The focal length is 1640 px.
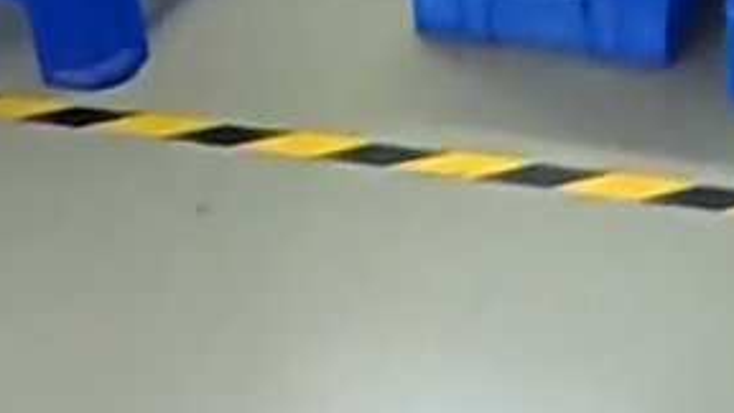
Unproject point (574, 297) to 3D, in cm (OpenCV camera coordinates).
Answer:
(18.7, 8.2, 147.2)

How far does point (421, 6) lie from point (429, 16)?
0.029 metres

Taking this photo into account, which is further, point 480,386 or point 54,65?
point 54,65

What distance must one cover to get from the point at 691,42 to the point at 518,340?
0.331 meters

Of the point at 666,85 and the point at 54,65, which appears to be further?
the point at 54,65

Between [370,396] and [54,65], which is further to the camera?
[54,65]

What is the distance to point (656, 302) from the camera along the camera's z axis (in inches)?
57.00

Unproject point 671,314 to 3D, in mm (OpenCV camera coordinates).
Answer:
(270, 96, 1442)

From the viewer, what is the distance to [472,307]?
57.84 inches

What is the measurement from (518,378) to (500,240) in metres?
0.127

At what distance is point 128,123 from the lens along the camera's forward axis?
5.759 ft

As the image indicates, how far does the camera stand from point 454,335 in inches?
58.10

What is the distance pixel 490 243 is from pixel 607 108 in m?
0.168

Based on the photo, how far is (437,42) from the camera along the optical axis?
1614 millimetres

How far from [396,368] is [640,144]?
304 mm

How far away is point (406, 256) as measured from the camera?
1.531m

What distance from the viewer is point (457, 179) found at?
151.9 centimetres

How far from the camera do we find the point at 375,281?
1.528 meters

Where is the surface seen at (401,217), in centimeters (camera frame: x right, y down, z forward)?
(3.3, 1.1, 153.9)

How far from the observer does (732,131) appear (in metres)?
1.468

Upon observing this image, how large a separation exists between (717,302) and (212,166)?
54.1 cm
